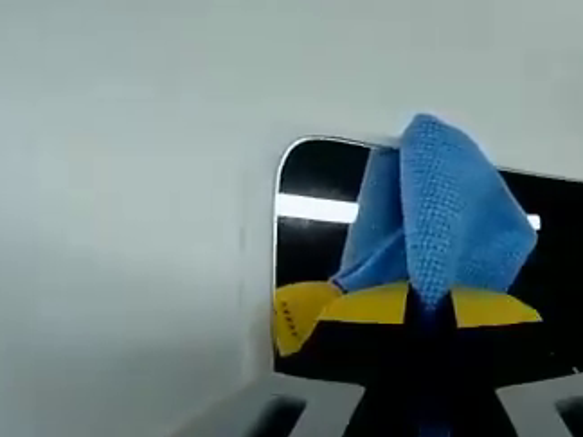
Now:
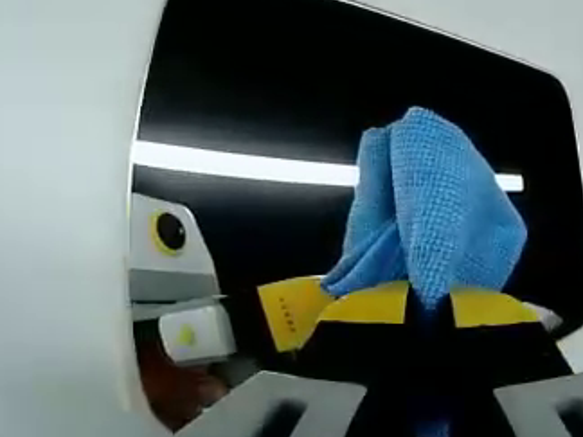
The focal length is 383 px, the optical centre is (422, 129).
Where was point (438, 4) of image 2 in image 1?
[517, 129]
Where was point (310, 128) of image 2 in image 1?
hidden
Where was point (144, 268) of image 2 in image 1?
hidden
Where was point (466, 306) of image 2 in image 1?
on the gripper
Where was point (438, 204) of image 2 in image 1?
moved
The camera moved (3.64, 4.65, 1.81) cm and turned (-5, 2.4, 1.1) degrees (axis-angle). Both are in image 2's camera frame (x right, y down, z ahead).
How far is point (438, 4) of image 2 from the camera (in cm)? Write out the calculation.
In image 1: (517, 129)
Lens distortion: small
Without the rotation = (517, 129) rotated by (5, -2.4, -1.1) degrees = (500, 94)
Disparity in y = 94 - 4 = 90 px
Pixels from centre = 94 - 129 = -35 px
Depth = (focal length * move down - pixels from centre * move ahead) / disparity = (383 * 4.65 - (-35) * 1.81) / 90 = (1780.95 - (-63.35)) / 90 = 1844.3 / 90 = 20.5 cm
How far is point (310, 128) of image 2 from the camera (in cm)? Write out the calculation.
In image 1: hidden, so can't triangulate
Depth by eye ~ 13.2 cm
